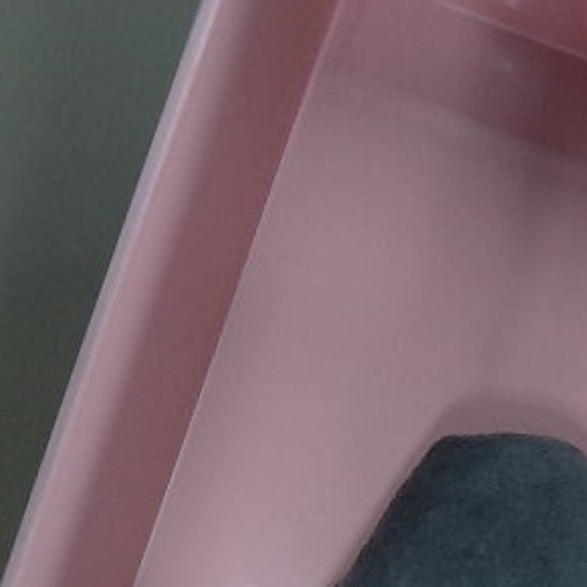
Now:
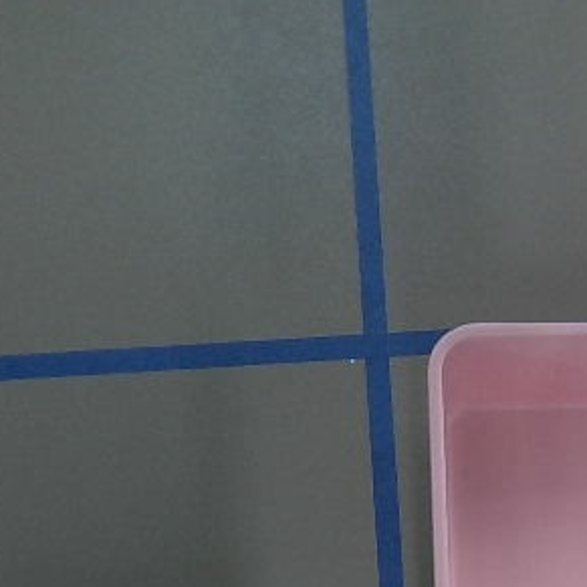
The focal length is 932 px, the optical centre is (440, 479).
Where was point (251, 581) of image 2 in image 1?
[74, 60]
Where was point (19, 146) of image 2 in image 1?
out of view
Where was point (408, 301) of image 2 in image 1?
out of view
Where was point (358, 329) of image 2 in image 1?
out of view
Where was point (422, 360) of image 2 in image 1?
out of view
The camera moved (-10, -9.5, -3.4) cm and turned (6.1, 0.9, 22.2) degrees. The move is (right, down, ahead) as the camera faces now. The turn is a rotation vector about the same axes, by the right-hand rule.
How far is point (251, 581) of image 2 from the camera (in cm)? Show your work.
Match in image 1: (74, 60)
Lens distortion: small
Corrected for the turn = (74, 60) rotated by (-6.1, -0.9, -22.2) degrees = (-40, 334)
Parallax in x = -40 − 251 = -291 px
Pixels from centre = -40 − 440 = -480 px
Depth = (focal length × move right − pixels from centre × move ahead) ÷ parallax = (932 × (-10) − (-480) × (-3.4)) ÷ (-291) = (-9320 − 1632) ÷ (-291) = -10952 ÷ (-291) = 37.6 cm
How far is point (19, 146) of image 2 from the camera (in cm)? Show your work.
Match in image 1: out of view, so can't triangulate
Depth ≈ 38.6 cm
